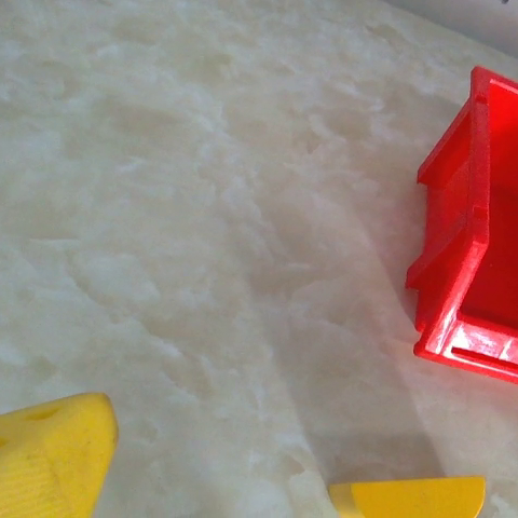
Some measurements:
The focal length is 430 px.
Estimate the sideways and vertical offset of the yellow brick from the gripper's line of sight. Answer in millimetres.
right 34, down 93

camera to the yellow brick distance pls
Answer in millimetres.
175

